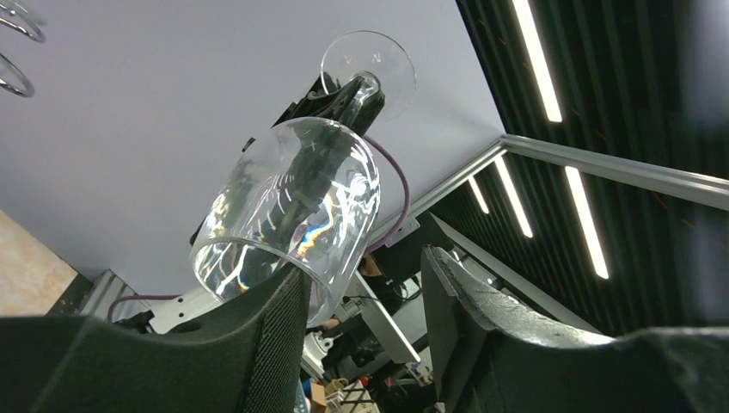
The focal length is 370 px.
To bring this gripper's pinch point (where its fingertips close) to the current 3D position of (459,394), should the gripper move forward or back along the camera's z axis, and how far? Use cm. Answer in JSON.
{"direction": "back", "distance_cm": 6.4}

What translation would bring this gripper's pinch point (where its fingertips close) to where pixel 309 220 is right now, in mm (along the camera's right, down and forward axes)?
(-23, -14, -9)

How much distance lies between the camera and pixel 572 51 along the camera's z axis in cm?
205.0

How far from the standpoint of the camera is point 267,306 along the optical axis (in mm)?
87

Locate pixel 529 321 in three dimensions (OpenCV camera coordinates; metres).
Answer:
(0.032, 0.023, 0.074)

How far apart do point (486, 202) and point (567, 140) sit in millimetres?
1915

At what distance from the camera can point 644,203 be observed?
232.9 cm

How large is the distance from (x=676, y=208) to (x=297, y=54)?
7.903ft

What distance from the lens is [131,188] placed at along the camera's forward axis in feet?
2.382

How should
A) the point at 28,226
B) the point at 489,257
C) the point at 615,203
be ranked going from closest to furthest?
the point at 28,226, the point at 615,203, the point at 489,257

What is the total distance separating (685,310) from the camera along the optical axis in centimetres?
254.9

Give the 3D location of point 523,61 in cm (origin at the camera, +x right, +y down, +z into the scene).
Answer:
(100.1, -95.1, 242.1)

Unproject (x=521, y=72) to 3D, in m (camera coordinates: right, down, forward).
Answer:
(1.021, -0.905, 2.499)

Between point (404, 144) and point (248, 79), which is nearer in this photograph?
point (248, 79)

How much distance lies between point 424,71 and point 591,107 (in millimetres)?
1791

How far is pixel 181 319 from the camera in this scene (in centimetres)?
50.5

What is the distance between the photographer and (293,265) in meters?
0.123

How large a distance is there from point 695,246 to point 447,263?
281.9 cm

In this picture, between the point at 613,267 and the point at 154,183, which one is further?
the point at 613,267

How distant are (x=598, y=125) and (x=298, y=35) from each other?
2101 millimetres

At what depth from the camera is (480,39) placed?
2.658 meters

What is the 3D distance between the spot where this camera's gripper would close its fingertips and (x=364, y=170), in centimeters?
4.1

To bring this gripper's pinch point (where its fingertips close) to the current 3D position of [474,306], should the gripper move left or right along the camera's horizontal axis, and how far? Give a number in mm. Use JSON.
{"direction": "right", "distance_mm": 24}

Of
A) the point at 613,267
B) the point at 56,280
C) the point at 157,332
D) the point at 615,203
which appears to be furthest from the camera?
the point at 613,267

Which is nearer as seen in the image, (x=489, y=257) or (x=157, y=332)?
(x=157, y=332)

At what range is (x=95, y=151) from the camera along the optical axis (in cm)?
68.6

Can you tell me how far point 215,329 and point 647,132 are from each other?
2.450m
